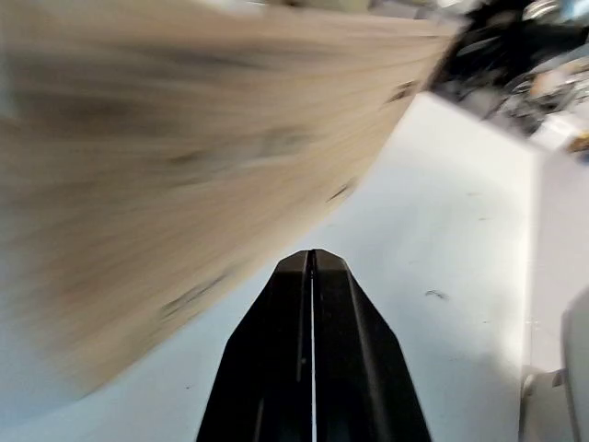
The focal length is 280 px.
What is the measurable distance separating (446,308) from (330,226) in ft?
0.349

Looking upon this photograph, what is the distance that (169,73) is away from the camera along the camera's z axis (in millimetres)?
50

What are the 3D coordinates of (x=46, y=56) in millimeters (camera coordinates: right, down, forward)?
(-33, -23, 35)

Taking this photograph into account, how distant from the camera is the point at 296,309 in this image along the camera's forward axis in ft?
0.220

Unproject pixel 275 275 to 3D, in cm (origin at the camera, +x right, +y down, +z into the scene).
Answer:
(-0.8, 1.0, 7.7)

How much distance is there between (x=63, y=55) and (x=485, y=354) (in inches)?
9.49

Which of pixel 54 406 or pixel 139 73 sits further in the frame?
pixel 54 406

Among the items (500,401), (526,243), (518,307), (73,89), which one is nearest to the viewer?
(73,89)

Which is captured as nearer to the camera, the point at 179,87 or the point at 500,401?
the point at 179,87

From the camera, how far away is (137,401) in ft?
0.389

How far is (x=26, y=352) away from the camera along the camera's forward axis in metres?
0.082

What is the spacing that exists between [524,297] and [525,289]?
12 millimetres

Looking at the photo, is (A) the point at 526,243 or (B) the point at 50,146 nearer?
(B) the point at 50,146

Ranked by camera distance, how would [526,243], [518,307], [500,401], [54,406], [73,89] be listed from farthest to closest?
[526,243] > [518,307] > [500,401] > [54,406] > [73,89]

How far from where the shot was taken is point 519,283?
25.1 centimetres

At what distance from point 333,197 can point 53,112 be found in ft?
0.571

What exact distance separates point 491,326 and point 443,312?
0.040m

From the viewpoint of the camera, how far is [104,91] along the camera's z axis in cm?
4.3

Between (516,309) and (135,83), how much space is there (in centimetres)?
28.3

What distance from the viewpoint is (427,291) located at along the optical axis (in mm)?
215

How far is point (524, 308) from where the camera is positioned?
231mm

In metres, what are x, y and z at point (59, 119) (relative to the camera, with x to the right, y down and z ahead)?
(-0.036, -0.018, 0.041)

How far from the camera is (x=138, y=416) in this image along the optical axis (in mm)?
115
